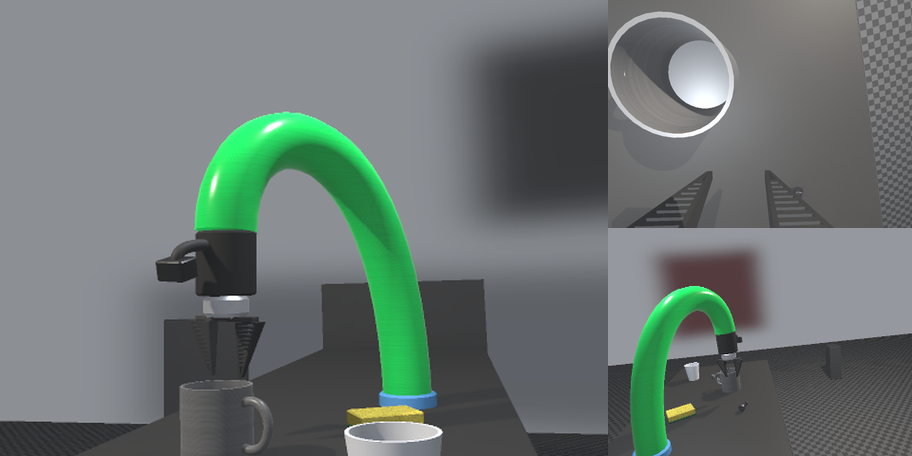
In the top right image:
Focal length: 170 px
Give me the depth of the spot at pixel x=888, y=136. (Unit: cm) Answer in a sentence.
Seen from the camera, the spot at pixel x=888, y=136 lies at a depth of 125 centimetres.
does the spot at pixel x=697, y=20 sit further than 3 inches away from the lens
yes
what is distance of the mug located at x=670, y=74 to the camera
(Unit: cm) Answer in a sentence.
In camera coordinates, the mug located at x=670, y=74 has a depth of 18 centimetres.
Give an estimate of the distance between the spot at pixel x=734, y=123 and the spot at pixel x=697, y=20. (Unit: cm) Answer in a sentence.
The distance separating the spot at pixel x=734, y=123 and the spot at pixel x=697, y=20 is roughly 12 centimetres.
